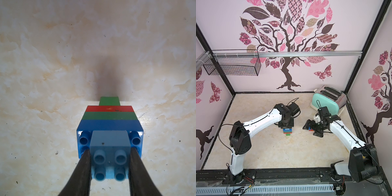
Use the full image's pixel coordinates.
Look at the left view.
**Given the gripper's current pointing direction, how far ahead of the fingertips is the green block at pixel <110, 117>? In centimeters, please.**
approximately 3.8 cm

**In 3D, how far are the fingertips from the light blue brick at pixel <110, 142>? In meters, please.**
approximately 0.018 m

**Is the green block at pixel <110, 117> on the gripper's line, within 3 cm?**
yes

